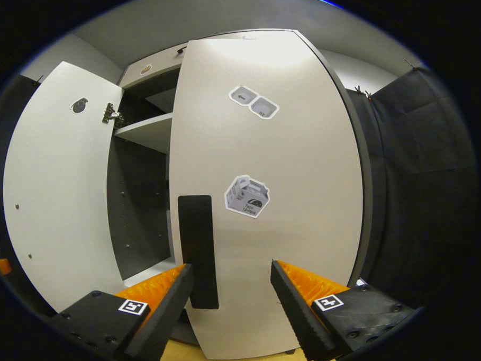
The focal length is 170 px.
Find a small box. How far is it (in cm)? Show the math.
Location: (247, 194)
Edge pixels: (229, 187), (265, 205)
Size in pixels = √((265 - 229)² + (205 - 187)²) = 40 px
True size ≈ 4.8 cm
Distance from the camera = focal length · true size / size in pixels = 170 · 4.8 / 40 = 20.4 cm
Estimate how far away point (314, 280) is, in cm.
9.2
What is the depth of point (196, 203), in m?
0.178
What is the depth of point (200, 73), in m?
0.216
